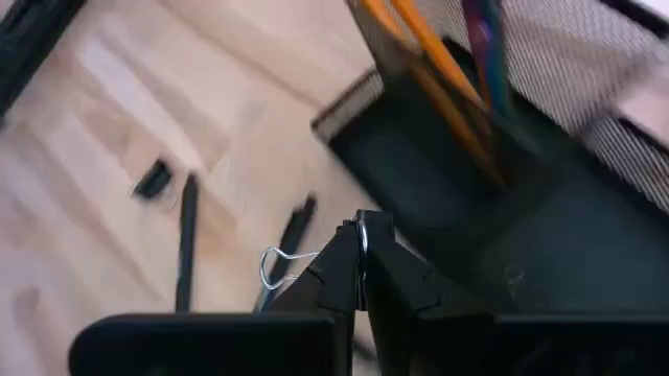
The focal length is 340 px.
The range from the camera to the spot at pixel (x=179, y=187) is 0.272 metres.
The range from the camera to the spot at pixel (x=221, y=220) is 0.252 metres.
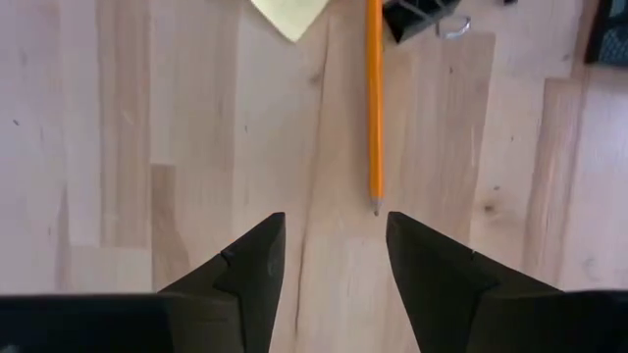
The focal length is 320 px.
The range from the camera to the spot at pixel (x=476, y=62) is 0.166 metres.
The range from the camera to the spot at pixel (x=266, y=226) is 0.092 metres.
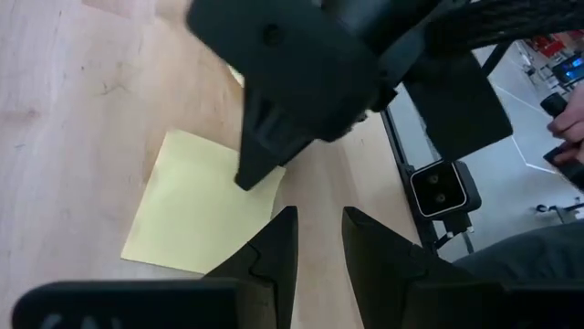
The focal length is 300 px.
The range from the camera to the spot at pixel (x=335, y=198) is 0.236 metres.
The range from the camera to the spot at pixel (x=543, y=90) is 4.316 metres.
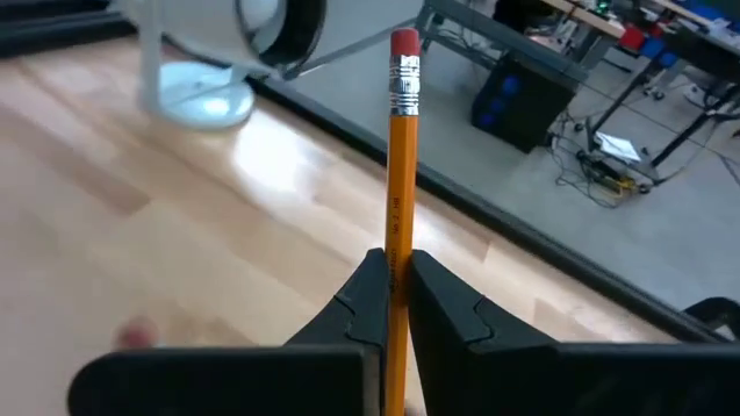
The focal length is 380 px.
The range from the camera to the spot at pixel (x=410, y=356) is 0.256 metres.
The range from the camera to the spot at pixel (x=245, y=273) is 0.260 metres.
